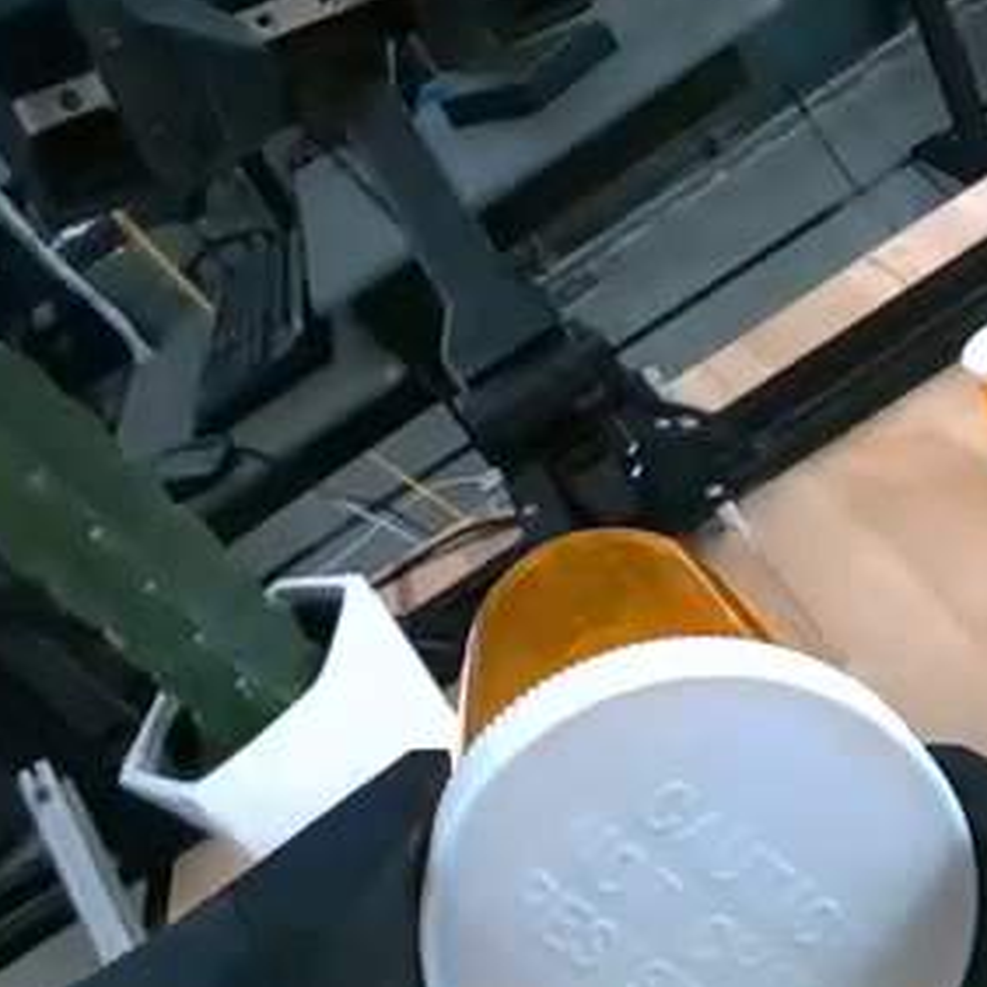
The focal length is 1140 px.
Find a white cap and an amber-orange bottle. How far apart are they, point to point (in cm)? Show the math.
White cap: at (701, 901), depth: about 8.7 cm
Amber-orange bottle: at (642, 813), depth: about 8.5 cm
Gap across the image: about 0.9 cm
Depth gap = 8.7 - 8.5 = 0.2 cm
Total distance = sqrt(gap across the image^2 + depth gap^2) = sqrt(0.9^2 + 0.2^2) = 0.9 cm
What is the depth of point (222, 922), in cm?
7.0
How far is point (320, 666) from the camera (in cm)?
53.7
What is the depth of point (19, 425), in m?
0.45
